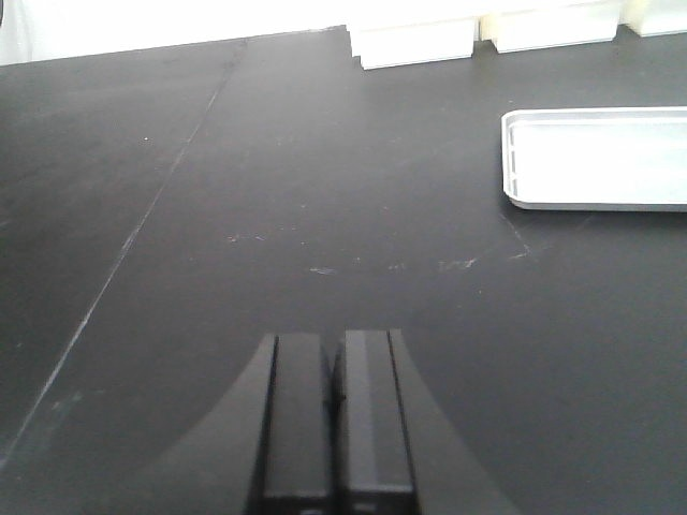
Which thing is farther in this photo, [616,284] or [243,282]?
[243,282]

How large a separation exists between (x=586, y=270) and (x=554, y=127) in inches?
7.15

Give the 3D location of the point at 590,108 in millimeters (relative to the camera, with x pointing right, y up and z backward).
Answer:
(227, 113, -472)

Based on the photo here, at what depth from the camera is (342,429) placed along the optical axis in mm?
84

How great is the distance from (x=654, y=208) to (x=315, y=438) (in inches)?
13.07

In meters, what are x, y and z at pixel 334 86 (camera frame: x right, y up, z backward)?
(0.000, 0.170, -0.600)

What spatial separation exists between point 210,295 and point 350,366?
0.836ft

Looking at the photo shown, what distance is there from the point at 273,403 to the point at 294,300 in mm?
236

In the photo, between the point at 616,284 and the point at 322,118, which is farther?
the point at 322,118

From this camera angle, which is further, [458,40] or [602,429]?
[458,40]

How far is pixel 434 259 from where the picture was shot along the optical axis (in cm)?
33.7

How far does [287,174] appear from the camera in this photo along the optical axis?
453mm

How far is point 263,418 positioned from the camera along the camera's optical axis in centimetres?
8.3

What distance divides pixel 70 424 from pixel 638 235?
341mm

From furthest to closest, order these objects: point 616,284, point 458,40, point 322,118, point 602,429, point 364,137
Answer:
point 458,40, point 322,118, point 364,137, point 616,284, point 602,429

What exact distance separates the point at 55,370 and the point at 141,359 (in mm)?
50

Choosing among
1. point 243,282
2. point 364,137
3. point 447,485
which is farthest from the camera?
point 364,137

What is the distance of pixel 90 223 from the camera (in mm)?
429

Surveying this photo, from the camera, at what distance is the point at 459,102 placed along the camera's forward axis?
0.519 metres

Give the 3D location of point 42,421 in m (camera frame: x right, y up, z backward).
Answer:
(-0.152, -0.096, -0.276)

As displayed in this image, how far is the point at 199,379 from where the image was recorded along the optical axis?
0.939 feet

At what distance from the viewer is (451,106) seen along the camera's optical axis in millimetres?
515

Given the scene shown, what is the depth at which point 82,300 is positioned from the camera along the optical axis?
35.1 centimetres
